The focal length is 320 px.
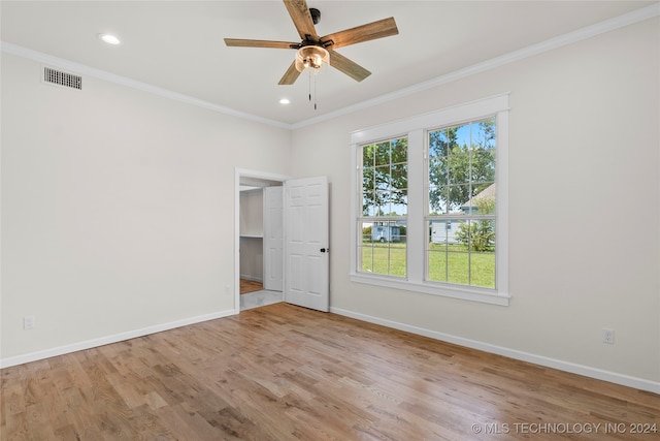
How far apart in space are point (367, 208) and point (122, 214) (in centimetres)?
305

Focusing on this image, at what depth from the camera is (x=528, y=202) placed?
3.12 metres

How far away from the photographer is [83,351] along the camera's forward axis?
132 inches

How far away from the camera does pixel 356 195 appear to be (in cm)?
457

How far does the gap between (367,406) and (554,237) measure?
2.26 meters

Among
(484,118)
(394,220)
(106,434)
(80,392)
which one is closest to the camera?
(106,434)

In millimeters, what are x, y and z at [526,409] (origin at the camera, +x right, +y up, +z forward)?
(1401, -1346, 2289)

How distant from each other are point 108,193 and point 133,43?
5.28ft

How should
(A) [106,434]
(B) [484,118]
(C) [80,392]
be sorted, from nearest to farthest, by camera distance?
(A) [106,434] < (C) [80,392] < (B) [484,118]

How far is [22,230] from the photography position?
120 inches

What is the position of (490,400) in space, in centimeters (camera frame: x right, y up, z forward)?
(120, -135, 241)

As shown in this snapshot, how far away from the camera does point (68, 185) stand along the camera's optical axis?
131 inches

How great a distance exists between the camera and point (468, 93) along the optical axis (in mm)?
3521

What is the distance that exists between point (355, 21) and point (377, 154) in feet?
6.42

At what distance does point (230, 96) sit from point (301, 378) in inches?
138

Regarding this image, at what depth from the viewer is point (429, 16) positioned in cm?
261

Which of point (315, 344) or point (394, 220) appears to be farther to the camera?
point (394, 220)

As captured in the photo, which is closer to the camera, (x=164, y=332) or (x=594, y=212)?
(x=594, y=212)

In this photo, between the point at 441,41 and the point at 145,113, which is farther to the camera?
the point at 145,113

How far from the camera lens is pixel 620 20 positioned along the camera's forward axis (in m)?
2.64

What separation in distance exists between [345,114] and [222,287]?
3100mm

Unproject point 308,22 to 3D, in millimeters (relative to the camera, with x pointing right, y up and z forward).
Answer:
(-140, 1308, 2121)

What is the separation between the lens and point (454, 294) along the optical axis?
358 centimetres
